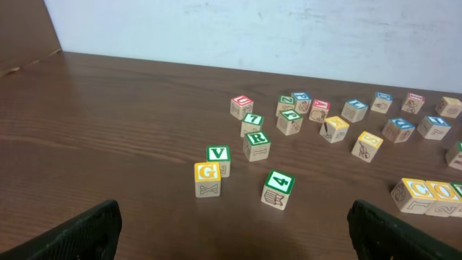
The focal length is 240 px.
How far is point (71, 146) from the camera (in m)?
0.339
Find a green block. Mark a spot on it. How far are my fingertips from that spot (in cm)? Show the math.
Where the fingertips would meet: at (230, 213), depth ≈ 9.5 cm
Green block: at (279, 180), depth ≈ 27.4 cm
Forward = object depth - fingertip depth = 27.4 - 9.5 = 17.9 cm
Right of the fingertips ≈ 5.6 cm
Down from the fingertips ≈ 2.5 cm
Total distance = √(forward² + right² + down²) = √(17.9² + 5.6² + 2.5²) = 18.9 cm
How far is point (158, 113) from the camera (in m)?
0.421
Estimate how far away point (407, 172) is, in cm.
34.0
